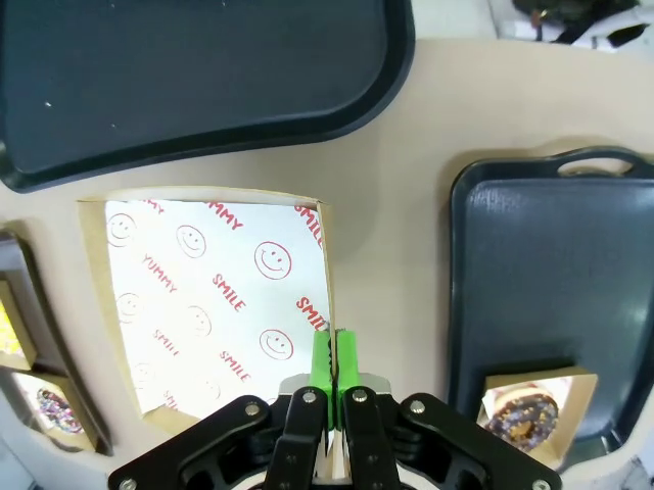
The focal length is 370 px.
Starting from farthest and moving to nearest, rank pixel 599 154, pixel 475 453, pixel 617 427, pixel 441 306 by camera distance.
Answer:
1. pixel 617 427
2. pixel 441 306
3. pixel 599 154
4. pixel 475 453

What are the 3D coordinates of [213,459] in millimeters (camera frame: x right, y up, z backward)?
(-30, -52, -80)

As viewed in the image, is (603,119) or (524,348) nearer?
(603,119)

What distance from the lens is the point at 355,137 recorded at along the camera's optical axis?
282mm

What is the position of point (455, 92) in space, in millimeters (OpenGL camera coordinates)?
(96, 125, -258)

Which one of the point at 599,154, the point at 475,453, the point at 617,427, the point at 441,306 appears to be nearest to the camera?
the point at 475,453

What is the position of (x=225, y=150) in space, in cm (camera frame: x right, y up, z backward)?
(-8.8, 8.5, -28.9)

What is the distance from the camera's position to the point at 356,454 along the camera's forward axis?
76mm

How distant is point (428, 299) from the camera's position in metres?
0.323

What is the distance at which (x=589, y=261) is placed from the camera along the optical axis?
0.295 m

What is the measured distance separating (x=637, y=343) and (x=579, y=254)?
164mm

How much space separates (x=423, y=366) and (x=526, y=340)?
0.109 meters

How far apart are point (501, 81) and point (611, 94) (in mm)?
112

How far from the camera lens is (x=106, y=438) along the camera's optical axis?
1.486 feet

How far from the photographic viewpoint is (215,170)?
30.5cm

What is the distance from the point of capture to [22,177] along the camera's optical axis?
33.0cm

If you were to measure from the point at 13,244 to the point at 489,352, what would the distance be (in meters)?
0.589

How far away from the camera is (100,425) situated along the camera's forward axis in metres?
0.449

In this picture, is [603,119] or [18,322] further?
[18,322]

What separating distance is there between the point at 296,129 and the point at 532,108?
19.3cm

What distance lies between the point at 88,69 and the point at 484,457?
0.415 metres

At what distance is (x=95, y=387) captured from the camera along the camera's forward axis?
0.433m

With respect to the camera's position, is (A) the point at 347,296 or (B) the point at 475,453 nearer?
(B) the point at 475,453
